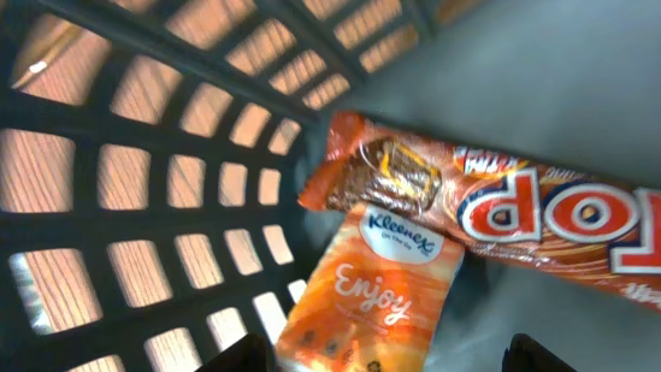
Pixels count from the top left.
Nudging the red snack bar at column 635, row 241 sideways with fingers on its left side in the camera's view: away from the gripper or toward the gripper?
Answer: away from the gripper
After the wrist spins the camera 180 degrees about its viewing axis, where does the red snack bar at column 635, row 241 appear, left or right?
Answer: left
